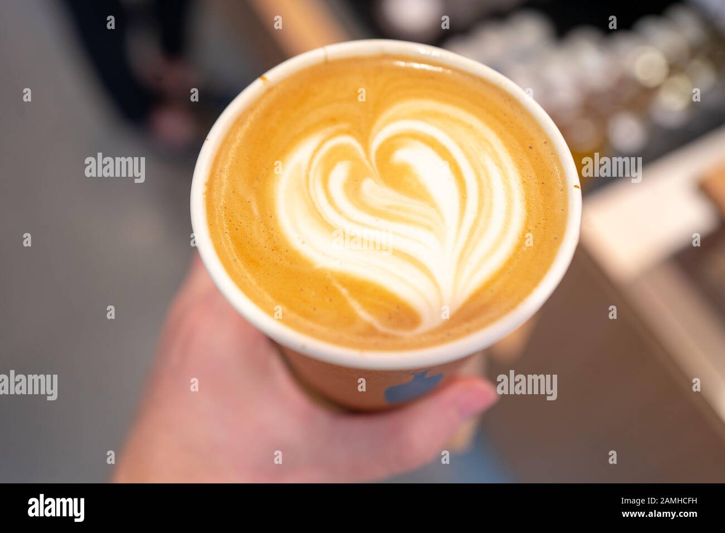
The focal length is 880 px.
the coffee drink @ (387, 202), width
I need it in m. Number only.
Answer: 0.084
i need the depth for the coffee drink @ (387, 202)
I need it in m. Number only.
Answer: 0.207
